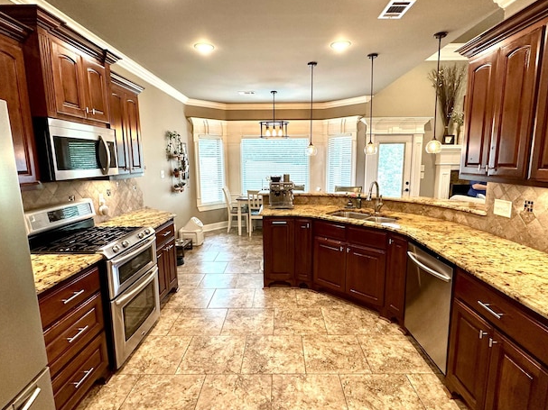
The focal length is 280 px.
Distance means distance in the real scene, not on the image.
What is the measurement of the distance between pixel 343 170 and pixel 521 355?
4.99 meters

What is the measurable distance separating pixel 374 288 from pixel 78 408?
2.52 meters

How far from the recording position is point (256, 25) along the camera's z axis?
2.58 m

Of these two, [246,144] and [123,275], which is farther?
[246,144]

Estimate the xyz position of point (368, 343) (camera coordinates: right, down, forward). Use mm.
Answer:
(817, 1196, 2419)

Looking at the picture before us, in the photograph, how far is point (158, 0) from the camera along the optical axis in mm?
2146

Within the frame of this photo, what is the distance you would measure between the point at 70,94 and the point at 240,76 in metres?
2.55

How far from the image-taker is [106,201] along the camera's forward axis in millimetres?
3092

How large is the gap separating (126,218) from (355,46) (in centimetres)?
317

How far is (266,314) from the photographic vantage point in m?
2.92

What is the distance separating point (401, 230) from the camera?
2.50m

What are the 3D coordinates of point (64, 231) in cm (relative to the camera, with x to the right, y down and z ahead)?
(-174, 22, 236)

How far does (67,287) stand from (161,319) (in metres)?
1.41

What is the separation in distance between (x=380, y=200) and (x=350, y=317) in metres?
1.36

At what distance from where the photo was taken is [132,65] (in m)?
3.61

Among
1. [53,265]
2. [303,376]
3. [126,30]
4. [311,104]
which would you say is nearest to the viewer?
[53,265]

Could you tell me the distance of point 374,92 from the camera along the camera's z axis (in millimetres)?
5239

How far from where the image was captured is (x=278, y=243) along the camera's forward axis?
3438 millimetres

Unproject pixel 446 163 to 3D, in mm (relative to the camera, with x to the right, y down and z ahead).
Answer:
(3537, -850, 5742)

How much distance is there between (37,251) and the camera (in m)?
1.94

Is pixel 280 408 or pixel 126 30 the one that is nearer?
pixel 280 408

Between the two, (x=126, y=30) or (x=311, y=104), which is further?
(x=311, y=104)

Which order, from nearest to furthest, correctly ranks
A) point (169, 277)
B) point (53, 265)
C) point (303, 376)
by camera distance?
point (53, 265)
point (303, 376)
point (169, 277)
